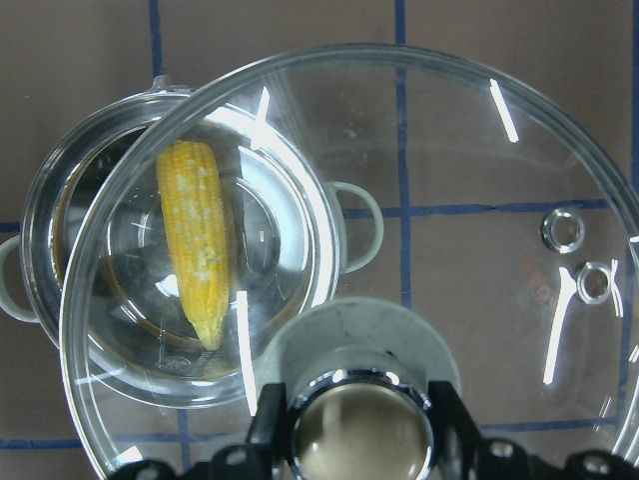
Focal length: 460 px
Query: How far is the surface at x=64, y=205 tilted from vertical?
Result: roughly 32°
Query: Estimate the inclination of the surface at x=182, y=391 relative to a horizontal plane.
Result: roughly 5°
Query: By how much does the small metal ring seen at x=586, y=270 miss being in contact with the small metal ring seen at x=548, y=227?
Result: roughly 0.7 inches
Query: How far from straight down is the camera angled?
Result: roughly 6°
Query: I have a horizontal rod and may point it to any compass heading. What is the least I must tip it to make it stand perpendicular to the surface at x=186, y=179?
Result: roughly 71°
